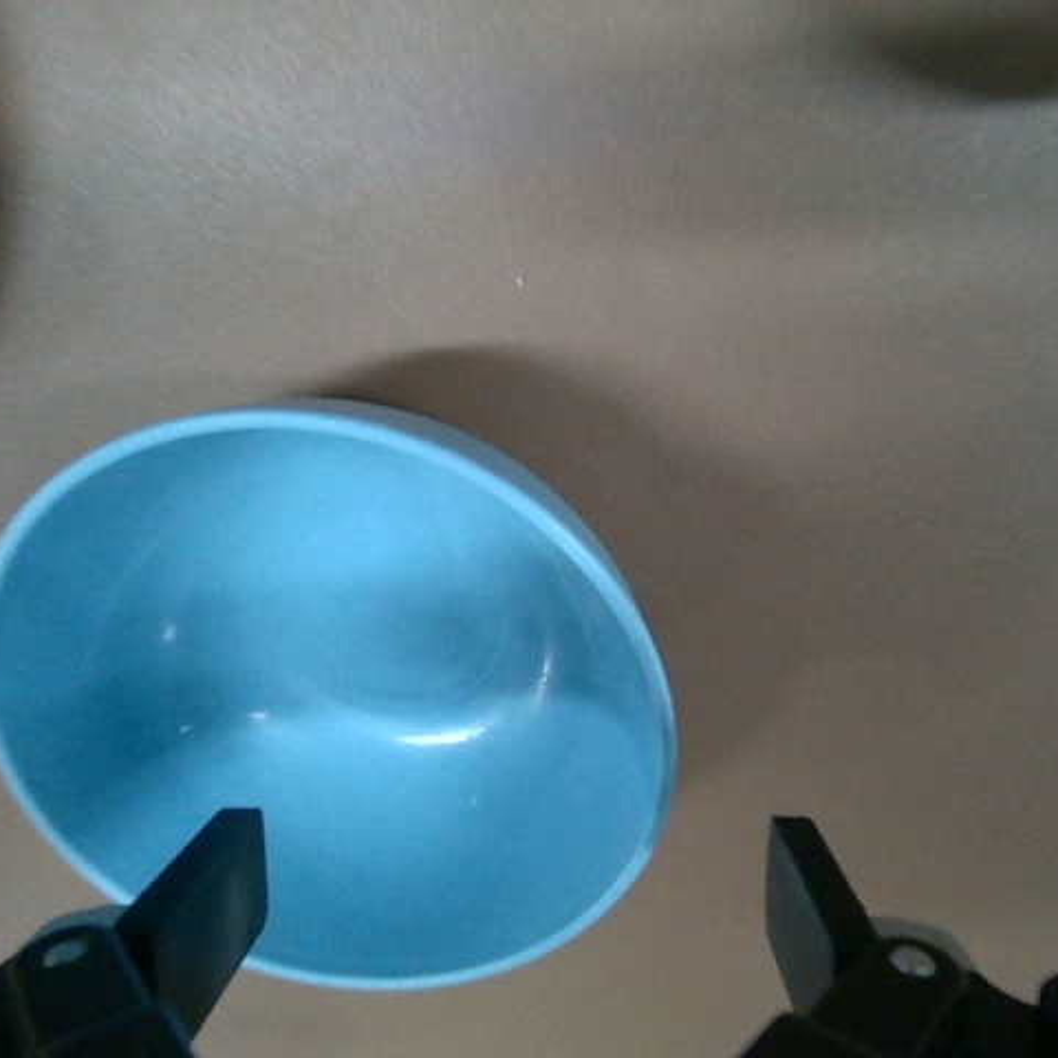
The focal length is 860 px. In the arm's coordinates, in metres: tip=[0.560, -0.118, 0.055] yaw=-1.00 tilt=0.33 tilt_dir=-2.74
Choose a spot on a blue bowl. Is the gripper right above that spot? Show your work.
Blue bowl: at (300, 684)
Where the gripper would land: (536, 734)
Offset right in the image: about -0.059 m
Offset up in the image: about 0.007 m
Image right, in the arm's axes = (cos(yaw), sin(yaw)) = (cos(-1.00), sin(-1.00)) = (0.540, -0.841)
Image up, in the arm's axes = (-sin(yaw), cos(yaw)) = (0.841, 0.540)
Move = offset right * image right + offset up * image up = -0.059 * (0.540, -0.841) + 0.007 * (0.841, 0.540) = (-0.026, 0.053) m
Target = tip + move = (0.560, -0.118) + (-0.026, 0.053) = (0.534, -0.065) m
Distance to move = sqrt((-0.026)^2 + 0.053^2) = 0.059 m
Lined up (within 0.02 m)? 0.059 >= 0.02, so no
